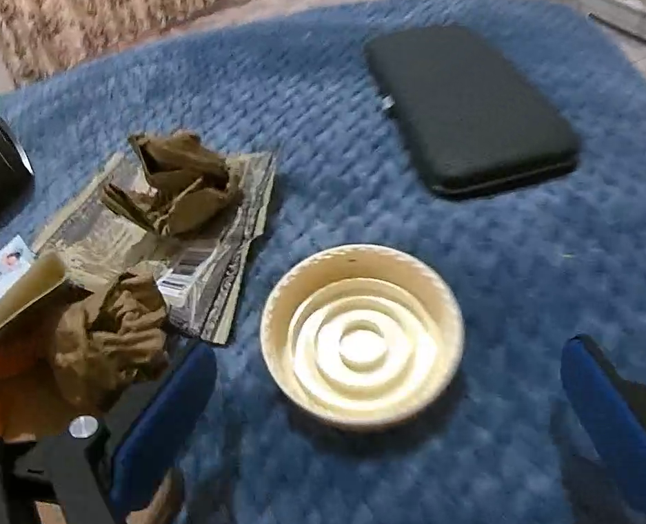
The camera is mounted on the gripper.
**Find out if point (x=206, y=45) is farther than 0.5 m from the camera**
No

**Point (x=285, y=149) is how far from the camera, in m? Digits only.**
0.216

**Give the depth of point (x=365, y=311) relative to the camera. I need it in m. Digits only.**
0.138

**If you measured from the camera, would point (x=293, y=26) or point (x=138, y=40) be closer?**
point (x=293, y=26)

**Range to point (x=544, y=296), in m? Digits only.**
0.137

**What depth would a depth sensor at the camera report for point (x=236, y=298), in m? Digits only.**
0.157

